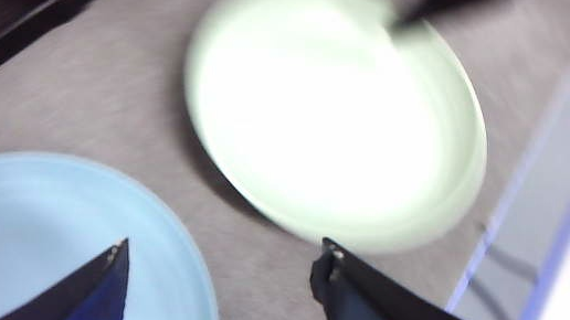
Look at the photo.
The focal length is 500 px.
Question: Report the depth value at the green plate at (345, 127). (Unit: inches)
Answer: around 14.2 in

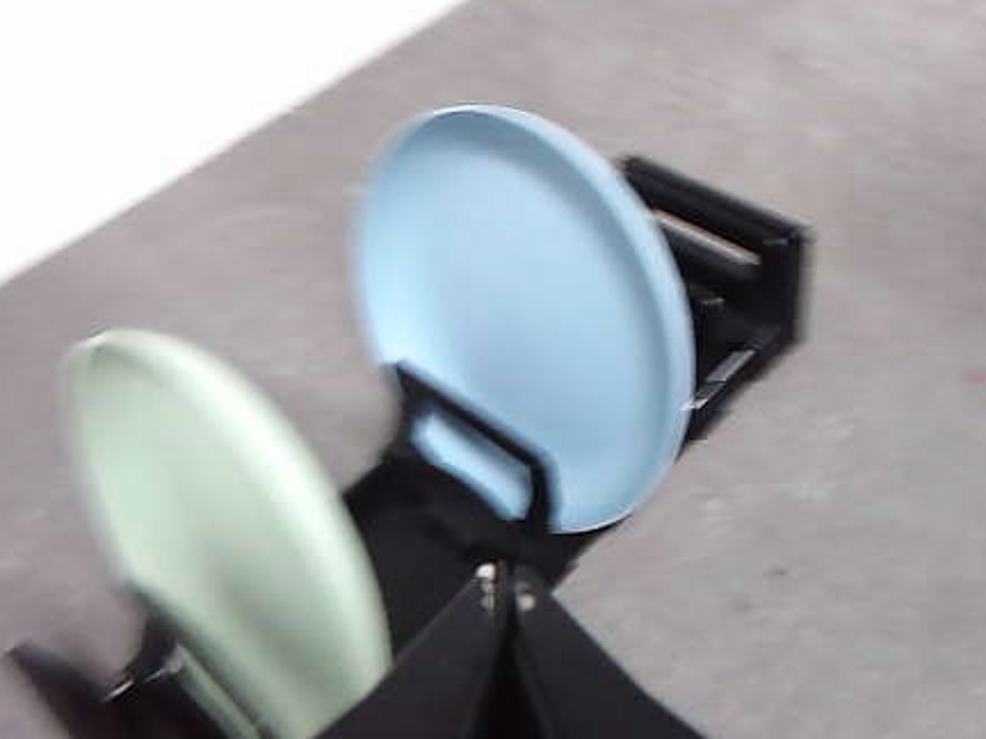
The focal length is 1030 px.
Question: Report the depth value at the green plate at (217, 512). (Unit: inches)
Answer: around 17.6 in

